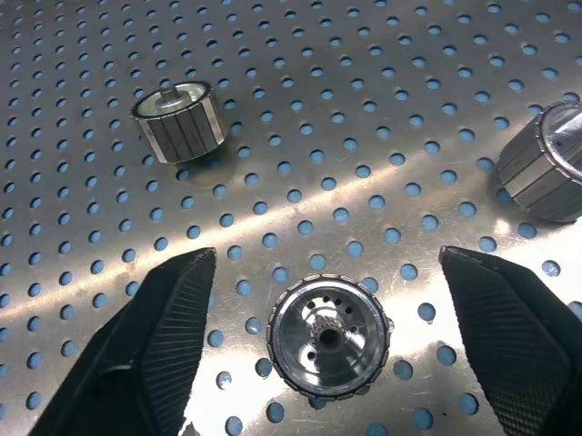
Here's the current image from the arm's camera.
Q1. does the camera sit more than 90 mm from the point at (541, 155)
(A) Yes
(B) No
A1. A

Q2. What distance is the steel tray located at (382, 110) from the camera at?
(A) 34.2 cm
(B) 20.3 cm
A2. B

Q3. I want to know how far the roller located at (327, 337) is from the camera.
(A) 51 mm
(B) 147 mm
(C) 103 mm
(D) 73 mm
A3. B

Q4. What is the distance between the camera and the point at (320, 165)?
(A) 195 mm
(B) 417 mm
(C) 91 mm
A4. A

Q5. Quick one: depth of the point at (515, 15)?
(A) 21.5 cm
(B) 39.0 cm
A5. A

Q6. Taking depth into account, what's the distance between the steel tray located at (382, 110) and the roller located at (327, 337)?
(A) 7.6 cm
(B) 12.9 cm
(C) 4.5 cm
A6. B

